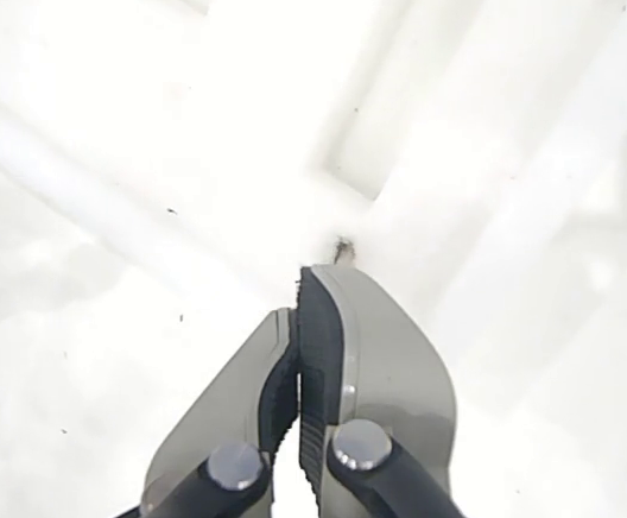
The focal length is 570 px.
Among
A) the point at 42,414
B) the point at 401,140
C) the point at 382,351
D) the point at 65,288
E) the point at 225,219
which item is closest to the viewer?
the point at 382,351

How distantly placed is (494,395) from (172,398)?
0.148 meters

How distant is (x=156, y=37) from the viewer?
19.5 cm

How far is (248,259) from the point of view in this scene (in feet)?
0.641

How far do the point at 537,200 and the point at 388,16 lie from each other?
67 mm

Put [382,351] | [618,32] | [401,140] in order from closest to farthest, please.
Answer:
[382,351] < [618,32] < [401,140]

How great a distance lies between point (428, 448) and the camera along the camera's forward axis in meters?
0.094

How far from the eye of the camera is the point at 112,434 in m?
0.286

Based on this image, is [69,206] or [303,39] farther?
[69,206]

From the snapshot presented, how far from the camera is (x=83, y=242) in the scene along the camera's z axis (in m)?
0.263

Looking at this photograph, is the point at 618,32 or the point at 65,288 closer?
the point at 618,32

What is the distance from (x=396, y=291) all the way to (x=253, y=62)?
8.5 centimetres

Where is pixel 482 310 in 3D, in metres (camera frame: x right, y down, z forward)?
(0.049, 0.015, 0.165)

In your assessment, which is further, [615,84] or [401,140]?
[401,140]

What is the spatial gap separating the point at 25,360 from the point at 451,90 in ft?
0.843

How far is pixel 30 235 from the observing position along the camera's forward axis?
274 millimetres

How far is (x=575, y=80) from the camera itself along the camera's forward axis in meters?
0.148

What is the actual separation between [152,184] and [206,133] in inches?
1.12

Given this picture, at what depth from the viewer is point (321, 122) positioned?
0.178 meters

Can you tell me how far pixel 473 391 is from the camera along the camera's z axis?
0.205 meters

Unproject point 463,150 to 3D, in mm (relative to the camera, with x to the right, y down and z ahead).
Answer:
(42, -31, 162)

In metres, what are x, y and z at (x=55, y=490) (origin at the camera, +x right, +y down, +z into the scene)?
(-0.151, 0.133, 0.316)

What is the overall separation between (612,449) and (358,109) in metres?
0.145
